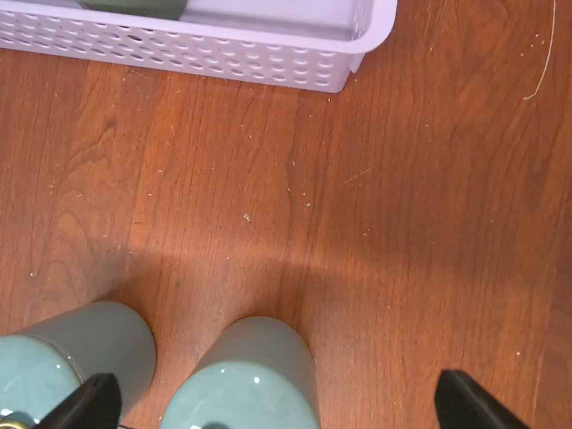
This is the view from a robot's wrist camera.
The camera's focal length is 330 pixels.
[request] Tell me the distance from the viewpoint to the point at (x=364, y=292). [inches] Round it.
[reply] about 9 in
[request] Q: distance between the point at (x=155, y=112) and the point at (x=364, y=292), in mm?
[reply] about 196 mm
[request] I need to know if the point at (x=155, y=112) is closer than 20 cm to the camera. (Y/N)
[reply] N
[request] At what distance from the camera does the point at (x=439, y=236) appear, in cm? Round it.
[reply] about 23 cm
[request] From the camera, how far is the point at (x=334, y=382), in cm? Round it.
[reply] about 24 cm
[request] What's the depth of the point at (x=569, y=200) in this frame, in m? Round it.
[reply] about 0.23 m
